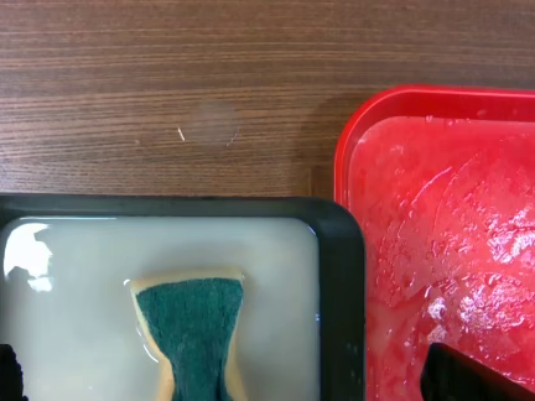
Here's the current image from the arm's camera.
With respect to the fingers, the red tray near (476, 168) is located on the right.
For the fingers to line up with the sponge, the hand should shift 15 millimeters left.
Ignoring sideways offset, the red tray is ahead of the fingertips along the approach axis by 158 millimeters.
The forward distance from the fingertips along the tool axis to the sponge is 79 millimeters.
